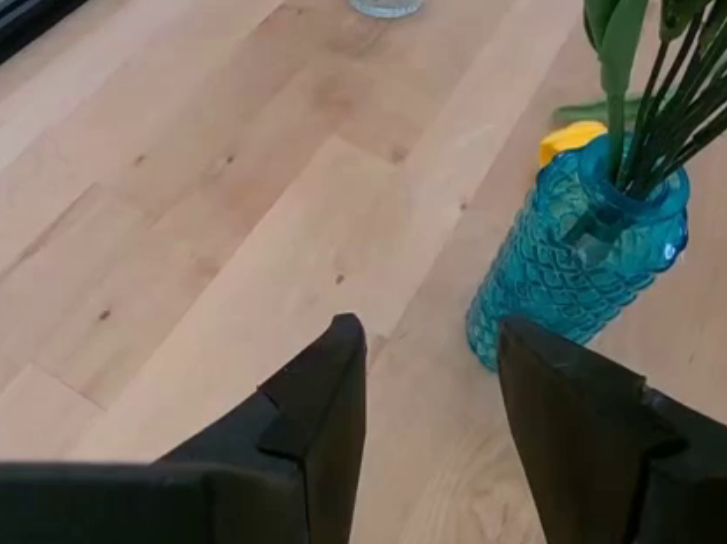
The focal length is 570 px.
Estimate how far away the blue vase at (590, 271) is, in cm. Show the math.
Real size ≈ 5.0 cm
Endpoints: (510, 230), (636, 295)
Size in pixels = √((636 - 510)² + (295 - 230)²) = 142 px
Depth = focal length × real size / size in pixels = 570 × 5.0 / 142 = 20.1 cm
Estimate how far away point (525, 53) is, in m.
0.40
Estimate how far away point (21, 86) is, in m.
0.35
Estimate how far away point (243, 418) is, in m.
0.07
